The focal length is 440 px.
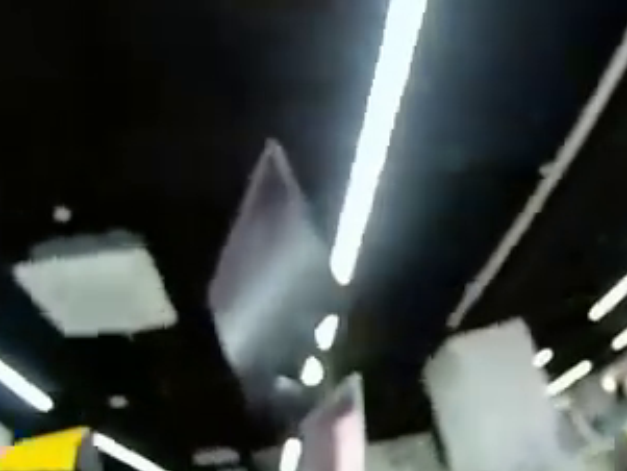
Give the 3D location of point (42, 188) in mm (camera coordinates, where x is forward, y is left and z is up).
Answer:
(2280, 1626, 283)

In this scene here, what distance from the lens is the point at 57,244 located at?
8.261ft

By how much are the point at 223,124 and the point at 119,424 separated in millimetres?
4226

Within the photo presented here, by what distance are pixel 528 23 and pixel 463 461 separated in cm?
383.8

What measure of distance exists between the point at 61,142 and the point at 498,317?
442.0cm

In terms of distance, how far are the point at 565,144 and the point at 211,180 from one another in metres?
2.395

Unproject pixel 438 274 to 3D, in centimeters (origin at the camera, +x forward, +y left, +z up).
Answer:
(374.8, -108.7, -33.6)

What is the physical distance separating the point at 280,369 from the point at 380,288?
114.98 inches

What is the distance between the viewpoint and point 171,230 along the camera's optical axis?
2.748 metres

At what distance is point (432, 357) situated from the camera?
4828 millimetres

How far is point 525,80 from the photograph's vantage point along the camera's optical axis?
2336 mm

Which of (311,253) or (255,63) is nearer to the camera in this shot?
(311,253)

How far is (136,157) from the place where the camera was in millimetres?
2305

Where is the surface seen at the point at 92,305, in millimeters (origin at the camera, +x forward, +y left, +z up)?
(2835, 1574, -480)

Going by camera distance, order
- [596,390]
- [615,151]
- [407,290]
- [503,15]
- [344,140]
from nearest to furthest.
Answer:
[503,15] → [344,140] → [615,151] → [407,290] → [596,390]

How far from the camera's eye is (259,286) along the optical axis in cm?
96.4

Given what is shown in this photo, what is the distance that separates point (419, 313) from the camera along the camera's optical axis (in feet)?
13.731

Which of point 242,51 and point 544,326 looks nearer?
point 242,51

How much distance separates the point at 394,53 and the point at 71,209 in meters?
2.043

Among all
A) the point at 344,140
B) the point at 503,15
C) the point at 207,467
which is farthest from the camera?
the point at 207,467

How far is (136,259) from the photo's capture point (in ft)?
8.492

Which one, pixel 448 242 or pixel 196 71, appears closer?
pixel 196 71

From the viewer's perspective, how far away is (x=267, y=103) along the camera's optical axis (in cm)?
224.6
